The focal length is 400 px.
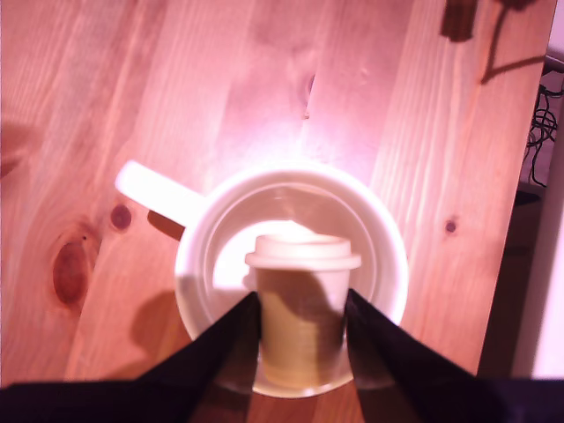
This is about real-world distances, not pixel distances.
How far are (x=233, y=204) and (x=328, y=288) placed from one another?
0.062 metres

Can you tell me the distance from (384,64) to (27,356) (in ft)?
0.877

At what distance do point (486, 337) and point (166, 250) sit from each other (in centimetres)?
19.3

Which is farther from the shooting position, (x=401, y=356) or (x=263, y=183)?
(x=263, y=183)

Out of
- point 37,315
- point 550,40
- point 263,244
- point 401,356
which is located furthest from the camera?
point 550,40

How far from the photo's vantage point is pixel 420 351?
0.294 ft

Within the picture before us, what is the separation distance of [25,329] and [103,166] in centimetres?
10.2

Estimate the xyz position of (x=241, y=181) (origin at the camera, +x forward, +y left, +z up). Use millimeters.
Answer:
(147, 14, 11)

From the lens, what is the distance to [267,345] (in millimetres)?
116

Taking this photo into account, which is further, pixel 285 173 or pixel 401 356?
pixel 285 173

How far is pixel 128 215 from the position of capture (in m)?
0.233

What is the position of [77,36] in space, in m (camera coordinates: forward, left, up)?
(0.238, 0.120, 0.104)

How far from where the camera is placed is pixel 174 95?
0.238m

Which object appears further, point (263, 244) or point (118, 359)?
point (118, 359)

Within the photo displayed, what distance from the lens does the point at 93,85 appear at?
23.7 centimetres

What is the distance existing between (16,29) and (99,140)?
0.274 feet

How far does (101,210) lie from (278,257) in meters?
0.162

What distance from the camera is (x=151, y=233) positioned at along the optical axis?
23.2cm

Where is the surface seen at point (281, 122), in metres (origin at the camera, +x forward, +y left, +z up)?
(0.239, 0.000, 0.054)

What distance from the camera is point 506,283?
0.238 m

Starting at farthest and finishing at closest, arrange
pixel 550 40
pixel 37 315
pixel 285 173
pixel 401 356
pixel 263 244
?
pixel 550 40
pixel 37 315
pixel 285 173
pixel 263 244
pixel 401 356

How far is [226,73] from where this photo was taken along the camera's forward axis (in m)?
0.240

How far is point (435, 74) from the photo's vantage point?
9.62 inches
